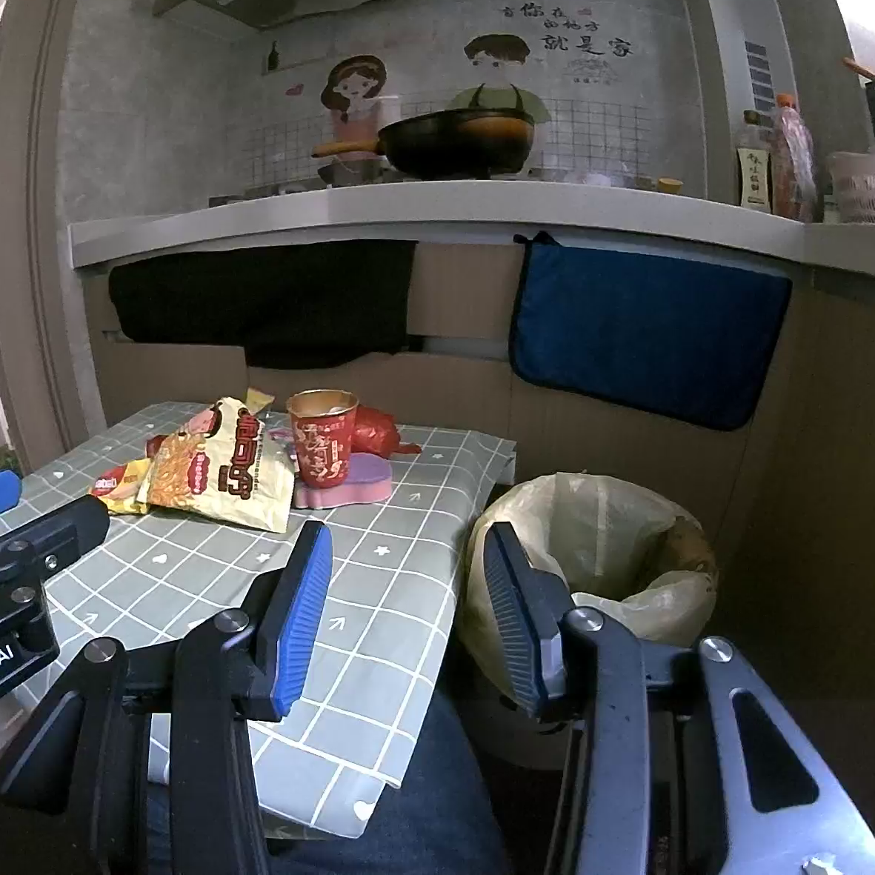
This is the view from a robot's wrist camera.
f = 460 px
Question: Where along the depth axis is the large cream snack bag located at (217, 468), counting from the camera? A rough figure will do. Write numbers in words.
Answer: Four hundred forty-three millimetres.

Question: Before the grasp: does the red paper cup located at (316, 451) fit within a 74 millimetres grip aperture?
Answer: Yes.

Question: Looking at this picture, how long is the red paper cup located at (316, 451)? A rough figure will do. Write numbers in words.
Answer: One hundred two millimetres.

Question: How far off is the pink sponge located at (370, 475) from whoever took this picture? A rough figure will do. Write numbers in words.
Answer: Four hundred eighty millimetres.

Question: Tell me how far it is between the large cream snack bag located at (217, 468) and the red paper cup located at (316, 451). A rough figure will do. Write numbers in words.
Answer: One hundred twelve millimetres.

